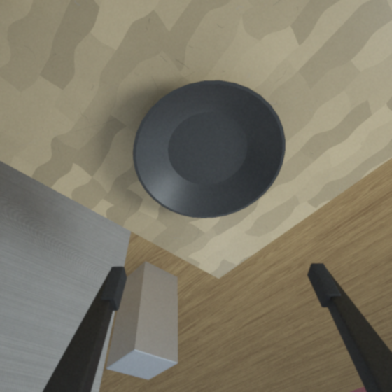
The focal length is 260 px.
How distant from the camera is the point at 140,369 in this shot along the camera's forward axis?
146.1 cm

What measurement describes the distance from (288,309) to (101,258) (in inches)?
80.71

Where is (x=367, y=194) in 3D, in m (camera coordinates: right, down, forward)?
(1.030, -0.010, 1.560)

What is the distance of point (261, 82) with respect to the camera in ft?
0.79

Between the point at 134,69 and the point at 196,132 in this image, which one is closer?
the point at 134,69

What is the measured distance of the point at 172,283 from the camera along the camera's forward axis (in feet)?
6.01

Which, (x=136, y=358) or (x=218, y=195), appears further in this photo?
(x=136, y=358)

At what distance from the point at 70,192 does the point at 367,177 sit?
1640 millimetres

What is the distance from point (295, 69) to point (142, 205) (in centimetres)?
21.5

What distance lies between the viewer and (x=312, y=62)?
232 millimetres

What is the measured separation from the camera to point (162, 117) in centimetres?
23.7

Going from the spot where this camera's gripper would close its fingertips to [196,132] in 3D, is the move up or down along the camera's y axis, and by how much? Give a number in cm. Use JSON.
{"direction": "up", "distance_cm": 10.2}

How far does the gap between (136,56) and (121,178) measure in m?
0.12

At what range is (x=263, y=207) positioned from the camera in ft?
1.08

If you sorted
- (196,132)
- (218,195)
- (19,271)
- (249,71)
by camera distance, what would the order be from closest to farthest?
1. (249,71)
2. (196,132)
3. (218,195)
4. (19,271)

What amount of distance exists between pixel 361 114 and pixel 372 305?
8.880 ft

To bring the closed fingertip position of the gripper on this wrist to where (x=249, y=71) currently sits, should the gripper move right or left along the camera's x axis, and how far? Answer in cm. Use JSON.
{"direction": "right", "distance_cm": 3.7}

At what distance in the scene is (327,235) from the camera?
5.730 ft

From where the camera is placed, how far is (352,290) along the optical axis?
7.076 ft

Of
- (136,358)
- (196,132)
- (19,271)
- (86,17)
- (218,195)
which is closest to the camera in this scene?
(86,17)

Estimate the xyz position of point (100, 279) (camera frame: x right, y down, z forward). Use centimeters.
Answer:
(-25.2, 22.1, 68.6)

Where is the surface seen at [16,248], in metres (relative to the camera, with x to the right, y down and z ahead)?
(-0.406, 0.118, 0.588)

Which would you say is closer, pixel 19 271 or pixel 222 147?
pixel 222 147

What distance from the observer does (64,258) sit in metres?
0.65

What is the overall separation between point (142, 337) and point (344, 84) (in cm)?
150.3

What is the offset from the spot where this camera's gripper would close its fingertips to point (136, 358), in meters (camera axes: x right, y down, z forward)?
(-0.329, 0.825, 1.246)

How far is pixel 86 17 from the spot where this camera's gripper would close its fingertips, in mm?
214
